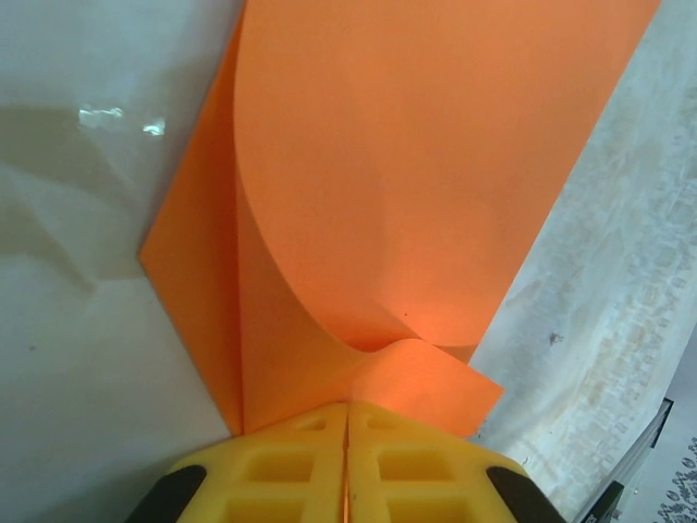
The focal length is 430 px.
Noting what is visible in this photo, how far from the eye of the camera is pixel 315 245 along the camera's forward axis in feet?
0.237

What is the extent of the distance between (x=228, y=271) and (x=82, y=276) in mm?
19

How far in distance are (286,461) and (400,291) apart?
40mm

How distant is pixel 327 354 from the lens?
0.266 feet

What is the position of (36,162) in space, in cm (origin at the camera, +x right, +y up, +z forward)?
(-3.2, 1.1, 4.5)

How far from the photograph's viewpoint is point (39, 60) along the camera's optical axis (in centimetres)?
4.2

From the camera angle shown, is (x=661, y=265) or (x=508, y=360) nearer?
(x=508, y=360)

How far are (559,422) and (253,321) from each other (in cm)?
21.1

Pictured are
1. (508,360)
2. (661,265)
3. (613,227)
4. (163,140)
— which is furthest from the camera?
(661,265)

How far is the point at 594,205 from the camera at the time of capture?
0.153m

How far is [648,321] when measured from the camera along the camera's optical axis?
289 mm

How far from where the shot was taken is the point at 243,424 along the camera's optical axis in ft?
0.243

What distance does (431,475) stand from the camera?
0.233 ft

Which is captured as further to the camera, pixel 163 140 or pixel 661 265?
pixel 661 265

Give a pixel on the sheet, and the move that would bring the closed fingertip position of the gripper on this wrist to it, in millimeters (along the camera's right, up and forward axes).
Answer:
[381, 197], offset (7, 47, -15)

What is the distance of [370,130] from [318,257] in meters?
0.023

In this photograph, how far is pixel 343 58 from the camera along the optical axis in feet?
0.210

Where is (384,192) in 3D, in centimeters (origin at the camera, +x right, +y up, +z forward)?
(0.8, 1.3, 7.9)
